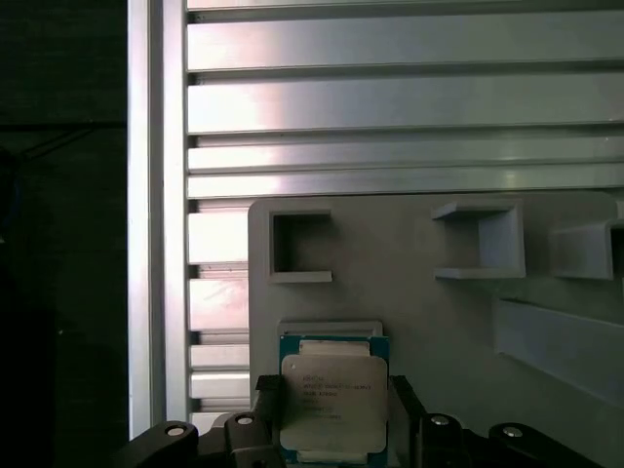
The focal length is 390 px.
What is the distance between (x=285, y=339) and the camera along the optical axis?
0.518 feet

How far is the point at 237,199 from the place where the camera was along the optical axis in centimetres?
23.8

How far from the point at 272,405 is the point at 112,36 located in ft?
4.329

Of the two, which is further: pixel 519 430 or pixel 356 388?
pixel 356 388

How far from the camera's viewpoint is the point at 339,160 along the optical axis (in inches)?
9.32

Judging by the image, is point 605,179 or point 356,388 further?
point 605,179

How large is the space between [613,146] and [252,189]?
0.730ft

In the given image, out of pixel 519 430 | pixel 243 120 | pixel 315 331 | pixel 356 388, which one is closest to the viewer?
pixel 519 430

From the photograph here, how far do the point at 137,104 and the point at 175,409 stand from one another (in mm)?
188

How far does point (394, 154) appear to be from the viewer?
236 mm

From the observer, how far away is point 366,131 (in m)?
0.238

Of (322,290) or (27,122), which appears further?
(27,122)

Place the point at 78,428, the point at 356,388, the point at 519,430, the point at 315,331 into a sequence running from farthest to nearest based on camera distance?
the point at 78,428 > the point at 315,331 > the point at 356,388 > the point at 519,430

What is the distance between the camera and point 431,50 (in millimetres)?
238

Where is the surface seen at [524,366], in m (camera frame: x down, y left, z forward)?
(0.074, -0.124, 0.222)

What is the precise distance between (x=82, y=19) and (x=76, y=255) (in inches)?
27.65

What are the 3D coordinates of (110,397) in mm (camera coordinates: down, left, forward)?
(441, 551, 1059)

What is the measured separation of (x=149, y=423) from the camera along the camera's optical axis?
23.0 centimetres

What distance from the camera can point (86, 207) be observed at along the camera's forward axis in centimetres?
109.8

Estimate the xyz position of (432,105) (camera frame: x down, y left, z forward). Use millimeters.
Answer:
(-81, -75, 237)

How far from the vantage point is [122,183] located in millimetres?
1099

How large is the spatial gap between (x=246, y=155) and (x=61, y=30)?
1.268 meters

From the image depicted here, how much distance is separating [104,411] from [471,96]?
1.201 metres
